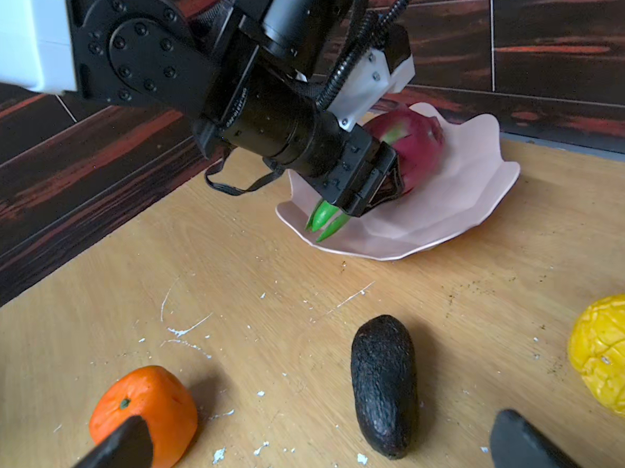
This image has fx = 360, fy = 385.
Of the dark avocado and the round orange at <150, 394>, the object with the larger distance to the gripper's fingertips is the round orange.
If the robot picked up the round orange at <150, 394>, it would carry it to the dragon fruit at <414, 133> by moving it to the right in the frame.
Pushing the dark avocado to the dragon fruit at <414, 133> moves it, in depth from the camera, farther
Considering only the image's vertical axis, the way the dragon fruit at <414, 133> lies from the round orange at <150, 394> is up.
